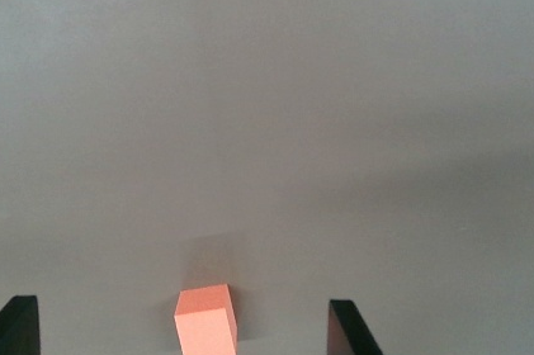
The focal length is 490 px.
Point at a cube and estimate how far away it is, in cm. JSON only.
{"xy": [204, 312], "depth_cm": 56.0}
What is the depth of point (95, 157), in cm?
58.6
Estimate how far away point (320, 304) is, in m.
0.61
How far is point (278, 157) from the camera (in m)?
0.58
